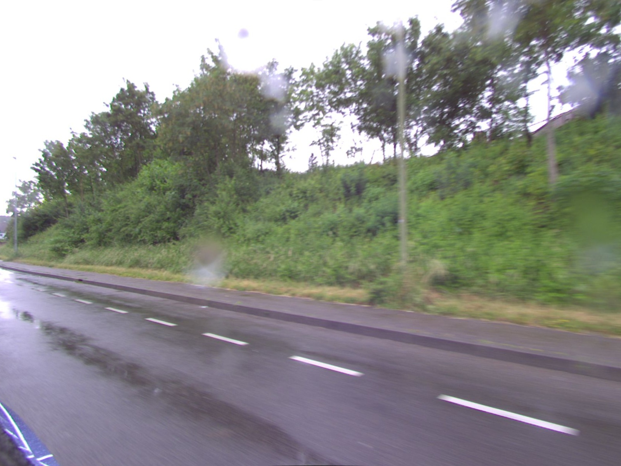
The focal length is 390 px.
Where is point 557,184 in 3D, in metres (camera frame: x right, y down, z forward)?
(6.11, -1.16, 9.43)

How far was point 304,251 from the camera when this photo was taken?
11.5m

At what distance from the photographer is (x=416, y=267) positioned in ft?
25.0

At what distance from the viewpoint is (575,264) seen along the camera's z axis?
6.70m

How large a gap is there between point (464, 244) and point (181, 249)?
11.7 metres

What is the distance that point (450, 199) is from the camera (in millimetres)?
10679

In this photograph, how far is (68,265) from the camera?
2178 centimetres

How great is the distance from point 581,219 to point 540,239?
0.98 meters

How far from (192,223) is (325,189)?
19.3 feet

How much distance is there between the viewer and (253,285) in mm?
11139

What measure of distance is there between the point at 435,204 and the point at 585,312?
16.2ft

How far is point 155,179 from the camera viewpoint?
73.1 ft

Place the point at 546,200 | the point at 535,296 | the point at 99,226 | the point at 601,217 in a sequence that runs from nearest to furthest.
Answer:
the point at 535,296 → the point at 601,217 → the point at 546,200 → the point at 99,226

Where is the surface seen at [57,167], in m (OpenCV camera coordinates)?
(-22.10, -5.60, 34.41)

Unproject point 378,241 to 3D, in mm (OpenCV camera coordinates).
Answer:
(1810, 221, 10254)

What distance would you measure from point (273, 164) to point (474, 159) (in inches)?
597

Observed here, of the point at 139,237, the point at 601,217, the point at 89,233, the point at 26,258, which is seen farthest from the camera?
the point at 26,258

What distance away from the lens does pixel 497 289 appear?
23.7 ft

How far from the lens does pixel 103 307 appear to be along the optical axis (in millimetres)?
21976

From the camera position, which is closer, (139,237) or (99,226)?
(139,237)

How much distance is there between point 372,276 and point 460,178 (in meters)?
4.36

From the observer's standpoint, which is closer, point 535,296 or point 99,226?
point 535,296

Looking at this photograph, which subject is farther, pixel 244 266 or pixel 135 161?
pixel 135 161
